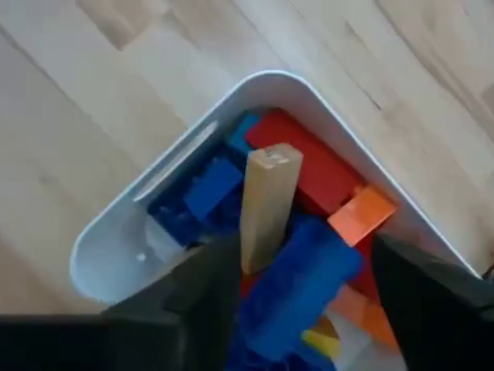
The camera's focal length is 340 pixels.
1. is the tan block seen at [271, 201] right of my fingertips? Write 1 for yes and 0 for no.
0
2. To get to the tan block seen at [271, 201], does the blue block seen at [298, 278] need to travel up or down in the frame?
up
